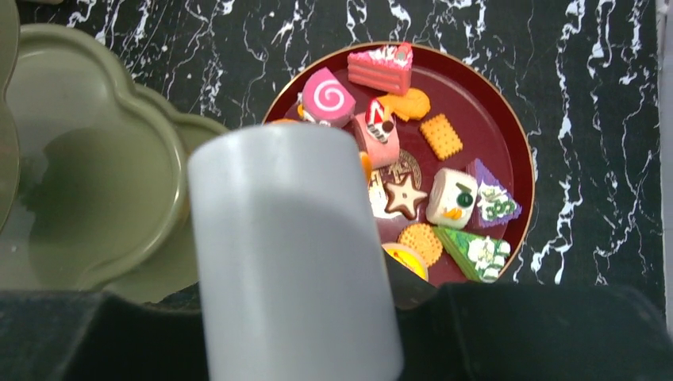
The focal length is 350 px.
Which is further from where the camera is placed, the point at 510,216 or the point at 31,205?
the point at 510,216

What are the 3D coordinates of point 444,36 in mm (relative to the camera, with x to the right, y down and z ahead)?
(131, -193, 419)

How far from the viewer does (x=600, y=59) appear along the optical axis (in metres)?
0.416

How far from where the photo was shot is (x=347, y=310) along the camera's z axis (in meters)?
0.066

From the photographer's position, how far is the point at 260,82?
1.338ft

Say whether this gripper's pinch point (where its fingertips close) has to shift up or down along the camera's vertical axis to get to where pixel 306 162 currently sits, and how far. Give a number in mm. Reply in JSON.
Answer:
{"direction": "up", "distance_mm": 24}

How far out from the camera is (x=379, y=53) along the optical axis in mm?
370

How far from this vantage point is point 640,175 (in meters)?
0.394

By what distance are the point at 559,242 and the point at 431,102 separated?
0.213 m

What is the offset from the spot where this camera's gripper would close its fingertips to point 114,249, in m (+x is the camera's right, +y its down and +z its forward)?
(-0.150, 0.022, 0.093)

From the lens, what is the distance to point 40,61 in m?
0.268

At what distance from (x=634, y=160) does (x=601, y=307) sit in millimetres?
488

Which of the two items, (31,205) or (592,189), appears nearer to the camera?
(31,205)

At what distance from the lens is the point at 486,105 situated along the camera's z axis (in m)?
0.396

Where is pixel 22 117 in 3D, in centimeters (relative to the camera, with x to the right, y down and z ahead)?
(-24.3, -5.9, 26.3)

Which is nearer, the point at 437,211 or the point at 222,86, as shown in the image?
the point at 437,211

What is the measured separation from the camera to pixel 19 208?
0.825 ft

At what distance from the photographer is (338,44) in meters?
0.416

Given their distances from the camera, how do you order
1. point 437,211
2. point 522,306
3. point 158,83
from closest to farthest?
point 522,306 → point 437,211 → point 158,83

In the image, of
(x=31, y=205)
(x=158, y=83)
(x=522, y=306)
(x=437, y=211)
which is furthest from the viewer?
(x=158, y=83)

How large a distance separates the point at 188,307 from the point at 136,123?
239 millimetres

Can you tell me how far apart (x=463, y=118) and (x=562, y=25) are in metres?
0.182

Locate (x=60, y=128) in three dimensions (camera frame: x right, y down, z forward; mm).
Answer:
(-214, -51, 263)

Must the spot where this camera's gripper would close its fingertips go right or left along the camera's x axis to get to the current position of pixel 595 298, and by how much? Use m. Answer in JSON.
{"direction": "right", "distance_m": 0.033}

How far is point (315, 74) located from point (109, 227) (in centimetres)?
24.2

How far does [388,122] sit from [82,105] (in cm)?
25.9

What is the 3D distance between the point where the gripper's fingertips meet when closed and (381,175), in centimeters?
24.6
